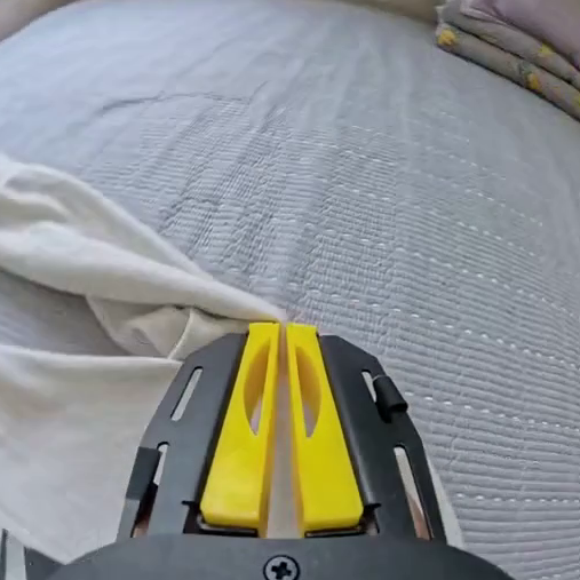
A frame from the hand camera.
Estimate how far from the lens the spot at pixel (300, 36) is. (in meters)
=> approximately 0.547 m
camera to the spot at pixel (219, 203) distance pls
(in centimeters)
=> approximately 27.8 cm
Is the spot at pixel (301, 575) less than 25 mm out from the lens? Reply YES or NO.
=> NO
